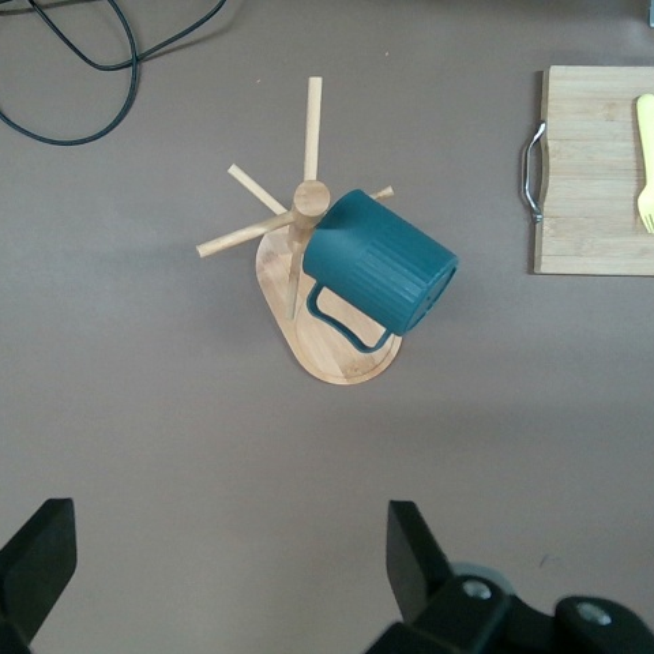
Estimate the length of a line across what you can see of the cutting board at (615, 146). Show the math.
Real span ≈ 23.7 cm
Endpoints: (615, 67), (615, 274)
Apparent span = 274 - 67 = 207 px
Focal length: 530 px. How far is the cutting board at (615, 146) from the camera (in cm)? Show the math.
Distance = focal length * real span / apparent span = 530 * 23.7 / 207 = 60.7 cm
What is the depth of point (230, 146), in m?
0.63
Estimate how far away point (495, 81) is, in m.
0.62
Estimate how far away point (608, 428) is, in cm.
64.4
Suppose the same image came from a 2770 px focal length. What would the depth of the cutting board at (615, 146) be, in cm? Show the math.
Distance = focal length * real span / apparent span = 2770 * 23.7 / 207 = 317.1 cm
